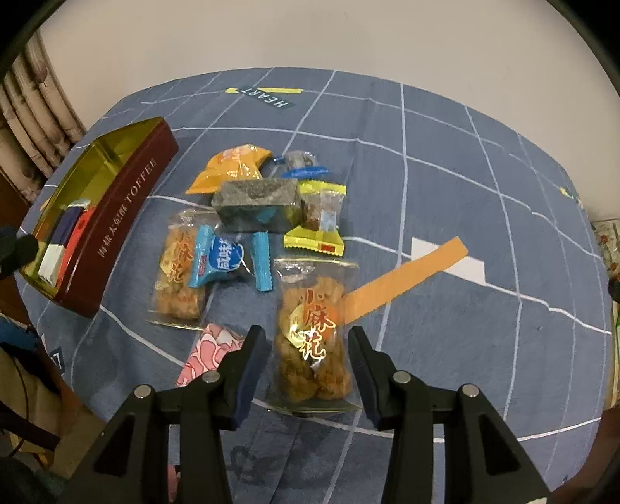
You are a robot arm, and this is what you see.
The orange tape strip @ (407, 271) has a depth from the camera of 165mm.
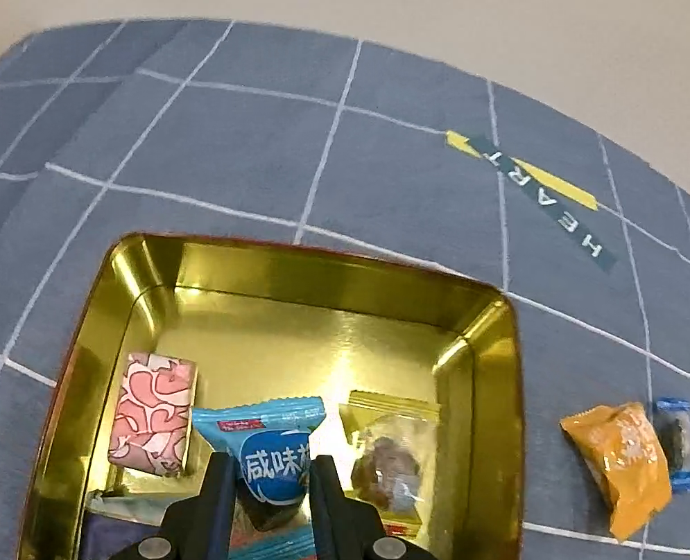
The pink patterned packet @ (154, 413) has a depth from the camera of 149mm.
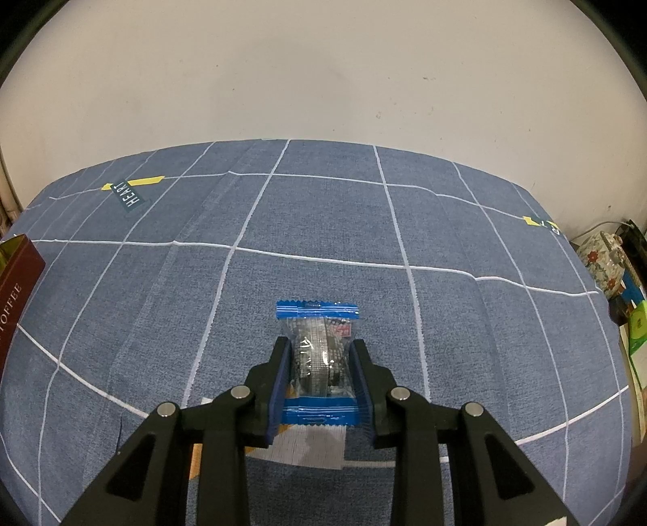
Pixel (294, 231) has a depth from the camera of 194mm.
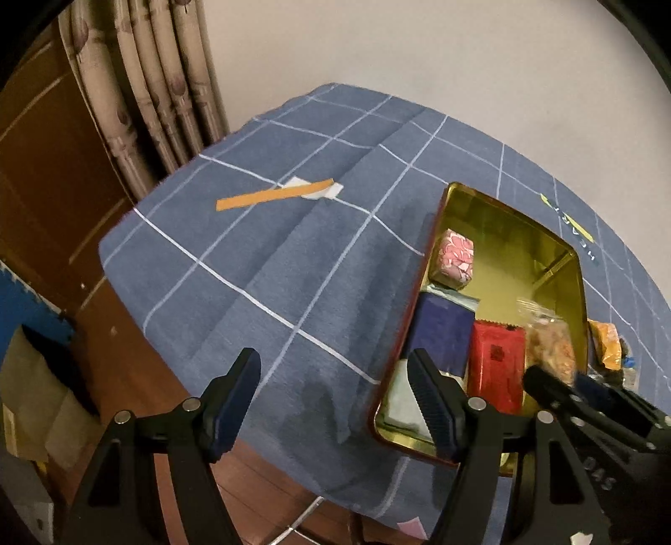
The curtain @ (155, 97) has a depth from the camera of 486mm.
